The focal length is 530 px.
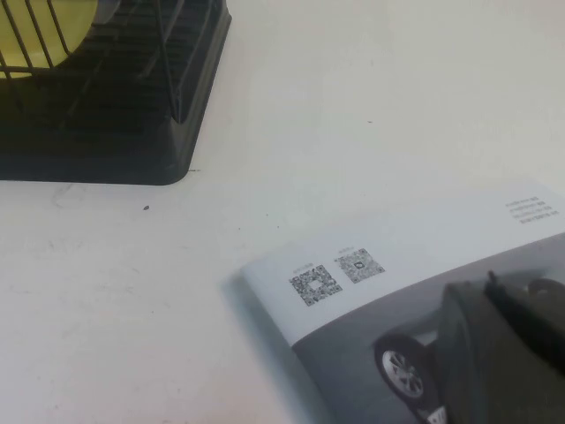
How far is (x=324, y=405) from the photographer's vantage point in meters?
0.23

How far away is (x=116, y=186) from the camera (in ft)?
1.17

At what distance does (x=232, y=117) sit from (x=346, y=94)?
100 millimetres

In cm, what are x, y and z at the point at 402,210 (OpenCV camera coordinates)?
(7.8, -0.5, 33.0)

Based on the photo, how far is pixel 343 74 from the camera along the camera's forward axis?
0.48m

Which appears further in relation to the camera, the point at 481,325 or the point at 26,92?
the point at 26,92

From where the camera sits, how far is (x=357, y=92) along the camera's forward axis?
0.45 metres

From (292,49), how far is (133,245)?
29.0cm

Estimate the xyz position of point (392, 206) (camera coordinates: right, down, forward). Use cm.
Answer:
(7.4, -0.8, 33.9)

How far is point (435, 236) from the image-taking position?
311 mm

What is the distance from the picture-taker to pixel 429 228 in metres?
0.32

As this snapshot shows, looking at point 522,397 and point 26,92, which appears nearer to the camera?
point 522,397

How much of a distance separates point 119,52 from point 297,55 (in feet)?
0.56

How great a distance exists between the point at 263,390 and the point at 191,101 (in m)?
0.23

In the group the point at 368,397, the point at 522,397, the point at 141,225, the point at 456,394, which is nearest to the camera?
the point at 522,397

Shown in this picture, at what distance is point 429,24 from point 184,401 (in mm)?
475

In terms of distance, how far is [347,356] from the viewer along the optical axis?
0.809 ft

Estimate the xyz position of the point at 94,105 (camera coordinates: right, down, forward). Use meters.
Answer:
(-0.121, -0.075, 0.359)

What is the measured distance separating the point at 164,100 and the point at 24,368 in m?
0.19

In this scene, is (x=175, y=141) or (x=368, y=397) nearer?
(x=368, y=397)

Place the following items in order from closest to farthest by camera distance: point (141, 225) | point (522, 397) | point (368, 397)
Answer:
1. point (522, 397)
2. point (368, 397)
3. point (141, 225)

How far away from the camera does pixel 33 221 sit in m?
0.33

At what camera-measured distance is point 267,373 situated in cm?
24.8
